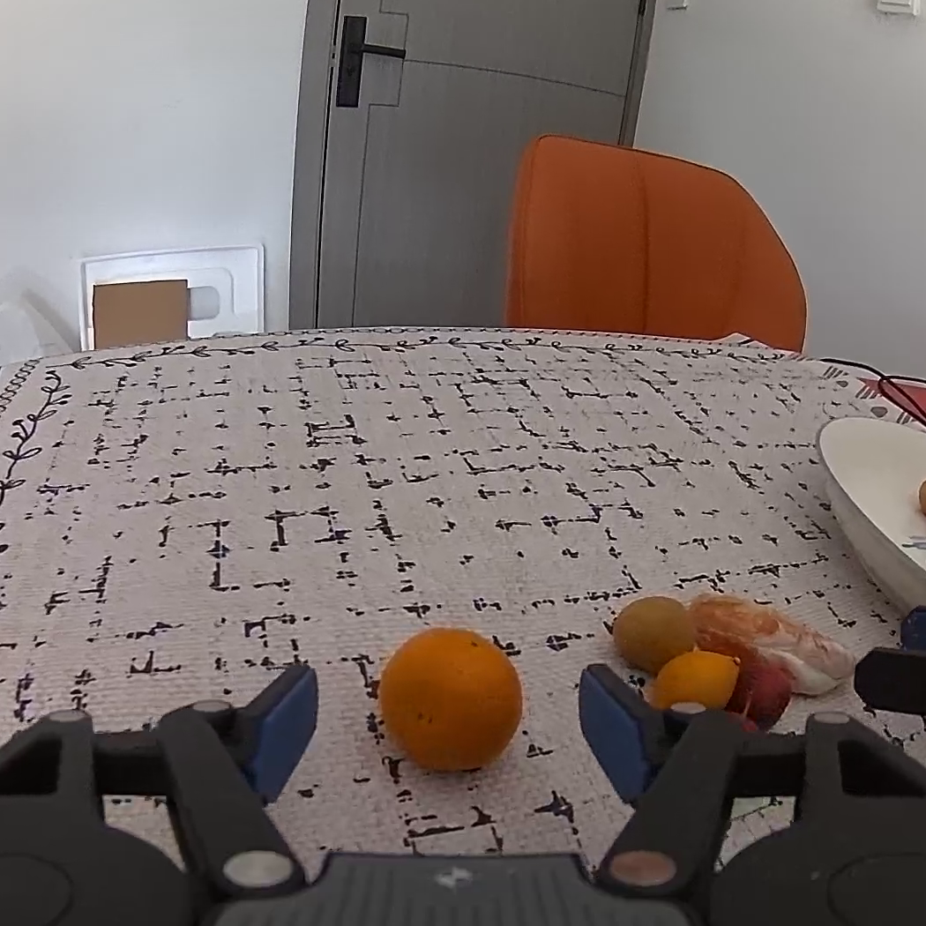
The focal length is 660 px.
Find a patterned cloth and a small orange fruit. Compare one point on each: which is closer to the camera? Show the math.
Patterned cloth: pixel (128, 535), depth ≈ 23.6 cm
Small orange fruit: pixel (451, 690), depth ≈ 14.9 cm
Compare the depths: 14.9 < 23.6
Closer to the camera: small orange fruit
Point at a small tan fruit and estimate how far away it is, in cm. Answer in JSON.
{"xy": [652, 631], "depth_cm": 20.4}
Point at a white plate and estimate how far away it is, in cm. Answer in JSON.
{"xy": [877, 464], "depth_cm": 32.6}
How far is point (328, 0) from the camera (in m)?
1.129
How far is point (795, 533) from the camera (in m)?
0.289
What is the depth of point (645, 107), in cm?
144.5
